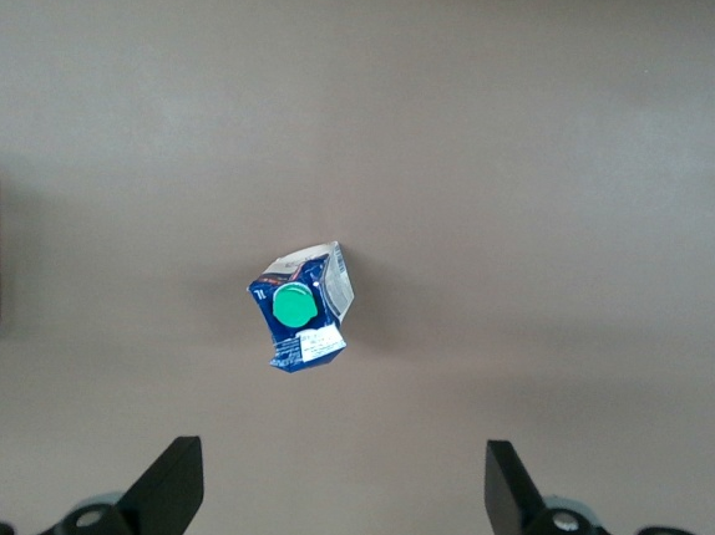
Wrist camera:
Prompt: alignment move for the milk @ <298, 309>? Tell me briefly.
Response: Roughly 0.051 m left and 0.010 m up.

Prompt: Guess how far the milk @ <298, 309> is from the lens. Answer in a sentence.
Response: It's about 0.373 m away.

